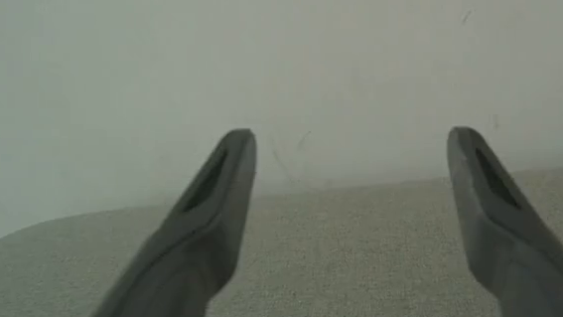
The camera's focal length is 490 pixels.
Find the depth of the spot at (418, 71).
20.4 inches
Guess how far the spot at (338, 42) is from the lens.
20.4 inches
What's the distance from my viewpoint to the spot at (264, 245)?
16.2 inches
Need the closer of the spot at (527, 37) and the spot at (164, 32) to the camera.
The spot at (527, 37)
